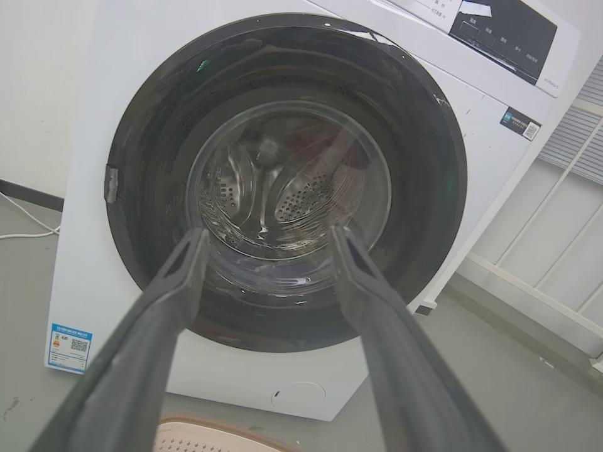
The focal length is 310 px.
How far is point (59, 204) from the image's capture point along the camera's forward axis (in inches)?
37.76

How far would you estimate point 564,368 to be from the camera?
5.127 ft

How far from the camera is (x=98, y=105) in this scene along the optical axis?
354mm

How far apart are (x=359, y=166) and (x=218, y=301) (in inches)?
11.99

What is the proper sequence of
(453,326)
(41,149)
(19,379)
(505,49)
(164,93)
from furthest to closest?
(453,326) → (41,149) → (19,379) → (505,49) → (164,93)

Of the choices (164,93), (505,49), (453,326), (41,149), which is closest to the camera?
(164,93)

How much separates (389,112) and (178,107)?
260 millimetres

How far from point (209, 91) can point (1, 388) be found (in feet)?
2.076

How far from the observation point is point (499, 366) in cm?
132.1

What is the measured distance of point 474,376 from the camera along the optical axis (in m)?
1.180

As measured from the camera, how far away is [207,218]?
1.588 ft

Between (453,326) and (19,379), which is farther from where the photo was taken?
(453,326)

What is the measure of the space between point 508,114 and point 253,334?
0.505m

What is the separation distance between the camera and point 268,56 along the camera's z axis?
342 millimetres

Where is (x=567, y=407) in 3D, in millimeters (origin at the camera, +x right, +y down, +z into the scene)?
(1050, 719, 1270)

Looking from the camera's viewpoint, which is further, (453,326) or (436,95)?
(453,326)

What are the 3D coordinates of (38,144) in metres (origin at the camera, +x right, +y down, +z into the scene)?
(-0.817, -0.252, 0.871)

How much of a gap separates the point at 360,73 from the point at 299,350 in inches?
17.09

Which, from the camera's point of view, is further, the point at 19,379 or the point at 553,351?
the point at 553,351

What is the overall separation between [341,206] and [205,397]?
470 mm

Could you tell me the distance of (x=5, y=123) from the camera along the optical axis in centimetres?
82.9

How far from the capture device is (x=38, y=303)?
0.661 meters

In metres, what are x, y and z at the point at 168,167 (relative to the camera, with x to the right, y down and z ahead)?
(-0.175, -0.076, 0.391)
